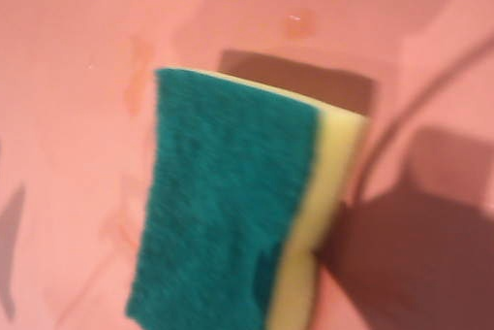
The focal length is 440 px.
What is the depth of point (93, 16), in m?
0.225
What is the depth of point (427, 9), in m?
0.124
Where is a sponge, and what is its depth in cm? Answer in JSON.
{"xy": [252, 160], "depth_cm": 13.2}
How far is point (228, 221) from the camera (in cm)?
14.1
